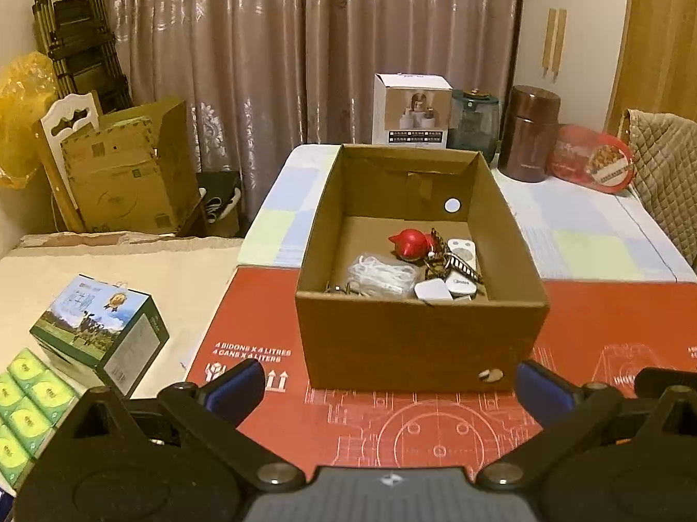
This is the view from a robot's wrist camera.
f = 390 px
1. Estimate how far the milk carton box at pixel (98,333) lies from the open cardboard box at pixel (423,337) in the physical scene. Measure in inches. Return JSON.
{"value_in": 25.5}
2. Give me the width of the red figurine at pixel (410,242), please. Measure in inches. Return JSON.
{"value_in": 2.2}
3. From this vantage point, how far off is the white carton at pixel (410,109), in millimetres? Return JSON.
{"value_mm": 693}
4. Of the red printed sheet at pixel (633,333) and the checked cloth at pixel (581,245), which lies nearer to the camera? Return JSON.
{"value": "red printed sheet"}
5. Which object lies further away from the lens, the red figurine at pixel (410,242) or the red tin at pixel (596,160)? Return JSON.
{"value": "red tin"}
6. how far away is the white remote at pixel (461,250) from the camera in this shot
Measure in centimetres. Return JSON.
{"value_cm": 55.1}
